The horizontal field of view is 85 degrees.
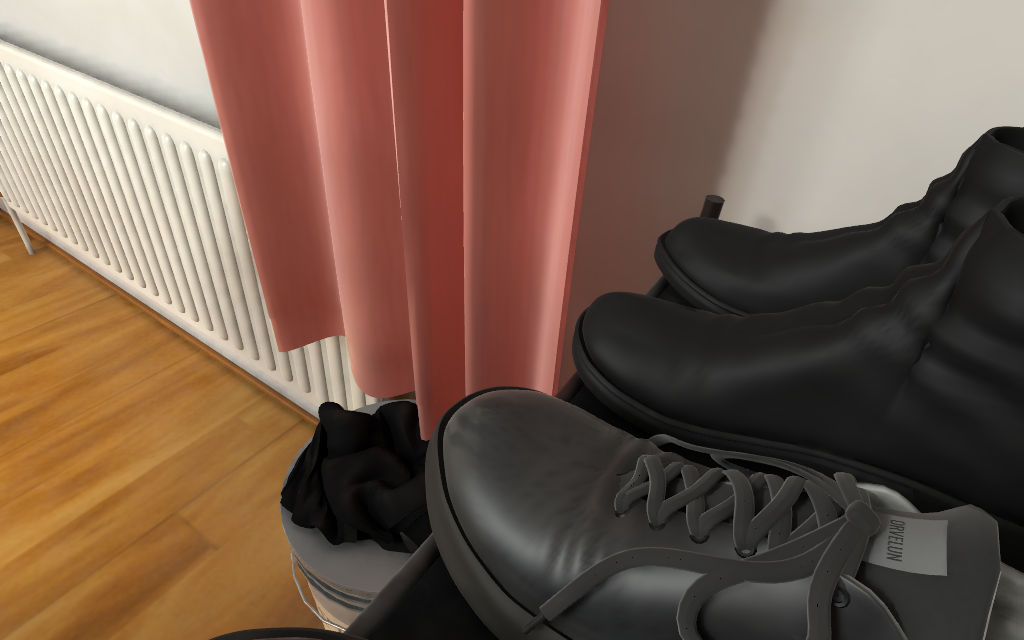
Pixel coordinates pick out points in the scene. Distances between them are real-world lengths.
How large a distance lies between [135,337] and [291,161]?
1.072 meters

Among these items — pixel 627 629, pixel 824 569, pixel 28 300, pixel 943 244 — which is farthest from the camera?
pixel 28 300

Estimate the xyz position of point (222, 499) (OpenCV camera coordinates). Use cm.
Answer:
(-56.6, 35.1, 109.9)

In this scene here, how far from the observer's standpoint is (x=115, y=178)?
3.575 feet

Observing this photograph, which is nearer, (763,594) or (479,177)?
(763,594)

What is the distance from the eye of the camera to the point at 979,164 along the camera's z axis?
29.3 centimetres

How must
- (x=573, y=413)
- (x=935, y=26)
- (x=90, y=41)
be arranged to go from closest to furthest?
(x=573, y=413)
(x=935, y=26)
(x=90, y=41)

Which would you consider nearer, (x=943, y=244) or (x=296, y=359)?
(x=943, y=244)

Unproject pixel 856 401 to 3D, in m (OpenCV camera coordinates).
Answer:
(0.155, 0.037, 0.253)

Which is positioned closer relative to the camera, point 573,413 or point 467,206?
point 573,413

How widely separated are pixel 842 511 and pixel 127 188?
126.8cm

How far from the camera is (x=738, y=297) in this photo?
37.7 cm

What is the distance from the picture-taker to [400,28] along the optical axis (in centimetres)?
43.7

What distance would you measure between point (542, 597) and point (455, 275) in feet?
1.426

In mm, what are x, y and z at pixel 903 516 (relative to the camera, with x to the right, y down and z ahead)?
(116, 58, 166)

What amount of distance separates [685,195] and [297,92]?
1.446ft

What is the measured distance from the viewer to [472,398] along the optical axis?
0.257m

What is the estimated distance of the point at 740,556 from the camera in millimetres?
166

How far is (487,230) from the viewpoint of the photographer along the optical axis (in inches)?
19.61

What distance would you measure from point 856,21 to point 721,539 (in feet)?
1.460

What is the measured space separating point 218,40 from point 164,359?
1063mm

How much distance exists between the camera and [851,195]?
0.491 m

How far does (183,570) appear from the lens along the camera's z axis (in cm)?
98.2
